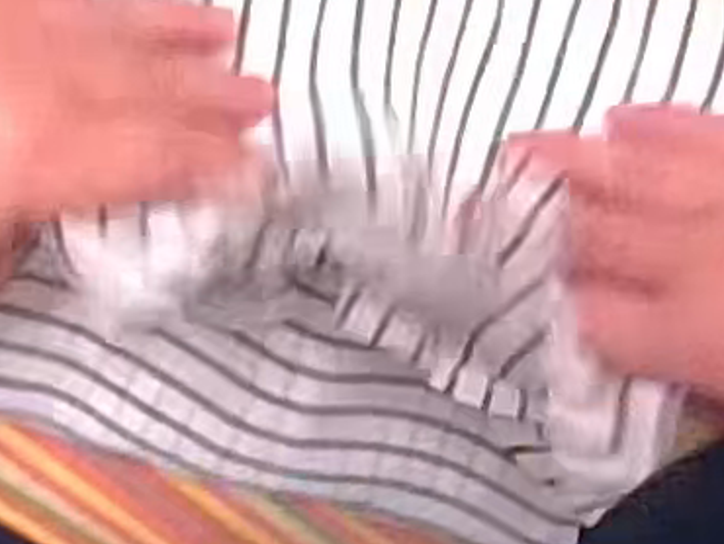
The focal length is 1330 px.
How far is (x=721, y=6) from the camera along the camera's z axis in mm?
405

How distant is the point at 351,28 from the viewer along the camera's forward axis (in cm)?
37.2

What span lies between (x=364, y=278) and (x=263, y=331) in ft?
0.267

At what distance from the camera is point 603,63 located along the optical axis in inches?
15.55

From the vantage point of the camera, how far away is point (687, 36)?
398 mm

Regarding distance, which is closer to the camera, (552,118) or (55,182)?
(55,182)

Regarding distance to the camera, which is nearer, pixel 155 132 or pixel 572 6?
pixel 155 132

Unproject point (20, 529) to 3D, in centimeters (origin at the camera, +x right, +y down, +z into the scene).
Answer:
(-12.1, 9.1, 47.7)

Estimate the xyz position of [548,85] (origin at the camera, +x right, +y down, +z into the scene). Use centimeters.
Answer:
(5.6, -5.6, 39.5)

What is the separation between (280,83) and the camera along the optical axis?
0.373 meters

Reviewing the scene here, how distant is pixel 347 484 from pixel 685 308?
0.511 feet

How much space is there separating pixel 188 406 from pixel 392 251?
0.118 metres

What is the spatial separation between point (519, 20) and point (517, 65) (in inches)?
0.53

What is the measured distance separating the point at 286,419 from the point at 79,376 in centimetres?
7.1

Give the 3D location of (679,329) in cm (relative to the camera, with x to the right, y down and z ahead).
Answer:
(8.0, 1.5, 33.6)

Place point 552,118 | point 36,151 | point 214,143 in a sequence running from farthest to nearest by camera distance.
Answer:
point 552,118 → point 214,143 → point 36,151

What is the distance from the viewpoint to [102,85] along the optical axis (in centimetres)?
31.0

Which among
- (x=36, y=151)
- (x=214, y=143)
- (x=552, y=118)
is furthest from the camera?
(x=552, y=118)

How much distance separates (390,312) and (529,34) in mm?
98

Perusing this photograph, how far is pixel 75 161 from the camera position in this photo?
29.8 cm

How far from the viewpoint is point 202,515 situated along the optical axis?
48.7cm

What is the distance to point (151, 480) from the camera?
48.1cm
